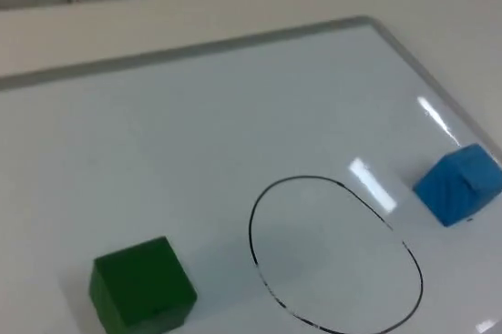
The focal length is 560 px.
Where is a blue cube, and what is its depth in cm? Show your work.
Location: (460, 185)
Endpoints: (440, 159), (481, 207)
Apparent size = sqrt((481 - 440)**2 + (207 - 159)**2) = 63 px
True size ~ 5.7 cm
Distance = focal length * true size / apparent size = 560 * 5.7 / 63 = 50.7 cm
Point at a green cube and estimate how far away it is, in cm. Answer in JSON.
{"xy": [142, 293], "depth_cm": 33.3}
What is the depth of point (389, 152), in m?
0.548
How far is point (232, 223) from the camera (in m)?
0.446
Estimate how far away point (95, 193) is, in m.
0.426
